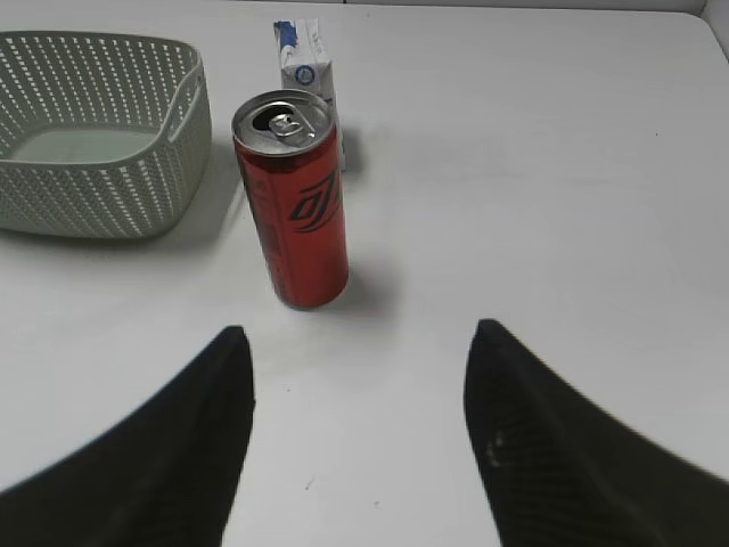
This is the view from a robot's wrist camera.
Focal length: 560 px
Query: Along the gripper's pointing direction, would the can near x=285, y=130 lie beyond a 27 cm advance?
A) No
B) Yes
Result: A
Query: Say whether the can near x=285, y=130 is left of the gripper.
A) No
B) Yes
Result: B
